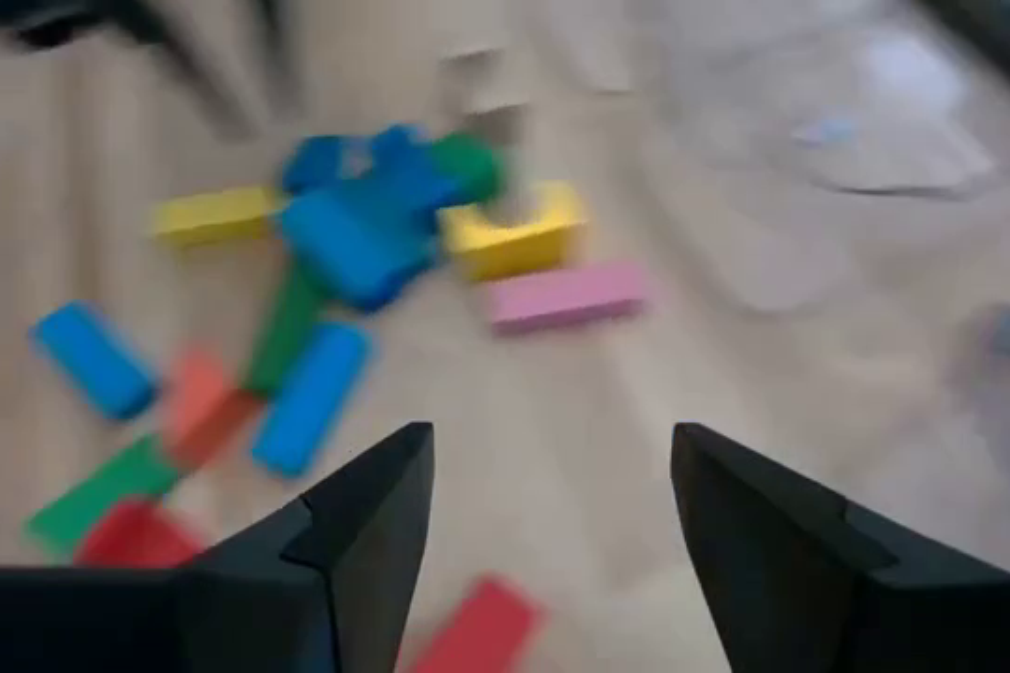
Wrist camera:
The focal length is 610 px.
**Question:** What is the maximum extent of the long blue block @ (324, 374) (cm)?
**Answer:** That's around 7.6cm.

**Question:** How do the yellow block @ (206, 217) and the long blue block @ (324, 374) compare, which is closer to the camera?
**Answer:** The long blue block sits closer.

